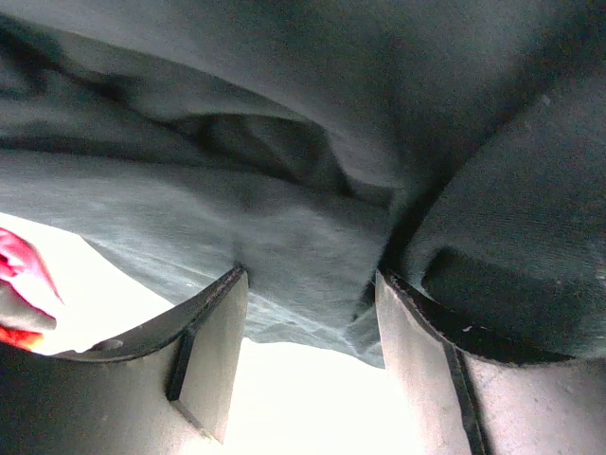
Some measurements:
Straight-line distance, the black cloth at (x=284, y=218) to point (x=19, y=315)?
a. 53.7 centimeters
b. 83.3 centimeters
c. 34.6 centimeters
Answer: c
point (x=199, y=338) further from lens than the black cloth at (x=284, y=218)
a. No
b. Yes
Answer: a
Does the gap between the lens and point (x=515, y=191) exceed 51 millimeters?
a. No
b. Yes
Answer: b
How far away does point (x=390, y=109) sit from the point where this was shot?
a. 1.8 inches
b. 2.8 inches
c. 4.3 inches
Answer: c
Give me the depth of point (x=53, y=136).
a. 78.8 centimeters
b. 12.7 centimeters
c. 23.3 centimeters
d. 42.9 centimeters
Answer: b
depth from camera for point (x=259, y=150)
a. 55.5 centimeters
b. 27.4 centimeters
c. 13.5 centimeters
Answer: c
